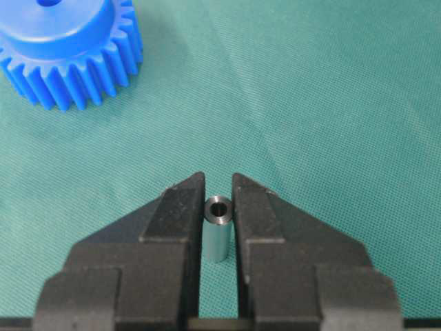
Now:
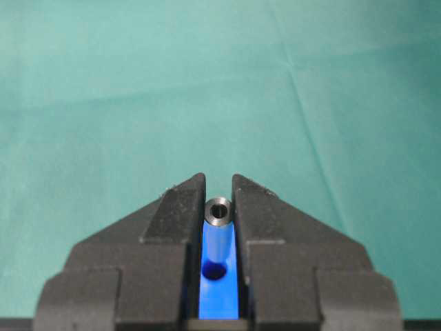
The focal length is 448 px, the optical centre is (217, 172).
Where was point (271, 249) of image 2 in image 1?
on the gripper
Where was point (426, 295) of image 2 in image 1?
[277, 34]
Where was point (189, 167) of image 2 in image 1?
out of view
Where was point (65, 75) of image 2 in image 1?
out of view
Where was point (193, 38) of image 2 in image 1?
out of view
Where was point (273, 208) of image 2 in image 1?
on the gripper
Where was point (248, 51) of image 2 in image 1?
out of view
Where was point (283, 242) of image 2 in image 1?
on the gripper
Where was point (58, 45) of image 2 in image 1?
out of view
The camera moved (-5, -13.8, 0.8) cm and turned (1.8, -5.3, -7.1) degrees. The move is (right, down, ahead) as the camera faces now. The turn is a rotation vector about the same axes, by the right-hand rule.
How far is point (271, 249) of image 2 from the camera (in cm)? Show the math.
Same point in image 1: it moves with the camera, so can't triangulate
Estimated depth ≈ 9.4 cm
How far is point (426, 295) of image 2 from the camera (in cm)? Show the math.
Same point in image 1: (277, 34)
Lens distortion: small
Without the rotation = (277, 34) rotated by (-1.8, 5.3, 7.1) degrees = (335, 58)
Shift in y = 58 - 295 = -237 px
Pixels from centre = 58 - 172 = -114 px
Depth = (focal length * move down - pixels from centre * move ahead) / shift = (448 * (-13.8) - (-114) * 0.8) / (-237) = (-6182.4 - (-91.2)) / (-237) = -6091.2 / (-237) = 25.7 cm
